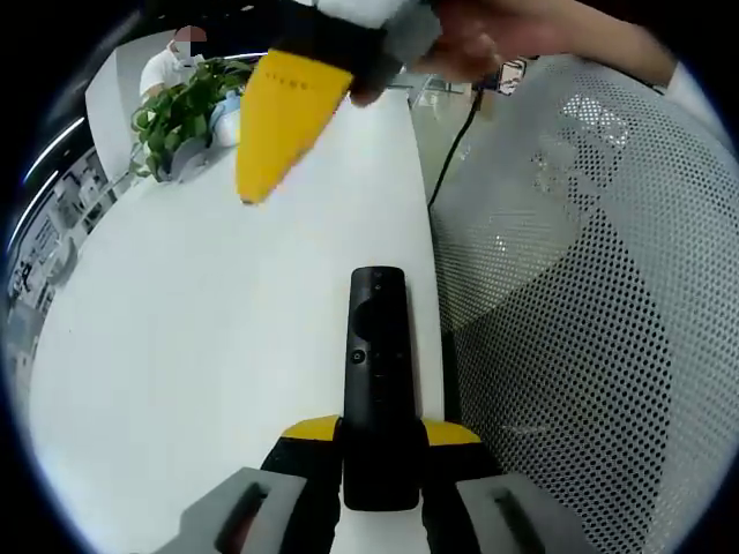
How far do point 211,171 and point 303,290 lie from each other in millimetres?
423

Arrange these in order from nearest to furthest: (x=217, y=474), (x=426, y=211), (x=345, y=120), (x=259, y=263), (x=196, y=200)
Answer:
1. (x=217, y=474)
2. (x=259, y=263)
3. (x=426, y=211)
4. (x=196, y=200)
5. (x=345, y=120)

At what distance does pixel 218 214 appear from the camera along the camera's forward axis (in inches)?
9.97

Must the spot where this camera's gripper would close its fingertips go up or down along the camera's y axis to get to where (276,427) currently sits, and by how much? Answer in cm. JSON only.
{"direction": "down", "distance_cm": 2.7}

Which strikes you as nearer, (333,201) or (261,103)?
(261,103)

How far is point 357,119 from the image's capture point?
0.48 metres

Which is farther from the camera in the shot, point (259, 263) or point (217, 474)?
point (259, 263)

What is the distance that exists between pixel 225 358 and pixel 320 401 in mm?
79

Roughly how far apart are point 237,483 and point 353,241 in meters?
0.19

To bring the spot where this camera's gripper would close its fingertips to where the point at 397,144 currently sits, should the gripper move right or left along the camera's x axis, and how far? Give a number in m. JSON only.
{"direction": "right", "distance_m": 0.028}

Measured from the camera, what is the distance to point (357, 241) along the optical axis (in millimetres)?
209

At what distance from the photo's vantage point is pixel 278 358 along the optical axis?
0.483 ft

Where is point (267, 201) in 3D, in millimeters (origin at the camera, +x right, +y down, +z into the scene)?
(-142, -117, 259)

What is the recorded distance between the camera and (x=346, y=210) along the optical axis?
238mm

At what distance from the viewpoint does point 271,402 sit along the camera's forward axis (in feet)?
0.42

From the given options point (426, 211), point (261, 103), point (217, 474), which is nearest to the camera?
point (261, 103)

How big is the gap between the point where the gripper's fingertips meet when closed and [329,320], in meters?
0.06

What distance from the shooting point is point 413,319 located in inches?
6.40

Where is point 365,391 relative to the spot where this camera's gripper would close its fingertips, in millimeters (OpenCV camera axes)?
(-5, -6, -16)

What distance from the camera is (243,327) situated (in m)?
0.16

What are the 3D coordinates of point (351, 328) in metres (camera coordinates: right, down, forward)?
(-0.016, 0.017, 0.127)

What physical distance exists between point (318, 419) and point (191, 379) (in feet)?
0.39

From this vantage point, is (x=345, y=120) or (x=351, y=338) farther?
(x=345, y=120)

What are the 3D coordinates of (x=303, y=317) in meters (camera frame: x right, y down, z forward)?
(-0.056, 0.015, 0.165)

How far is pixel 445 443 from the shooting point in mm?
82

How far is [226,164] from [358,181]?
0.33 m

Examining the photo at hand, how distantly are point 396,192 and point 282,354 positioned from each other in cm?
20.8
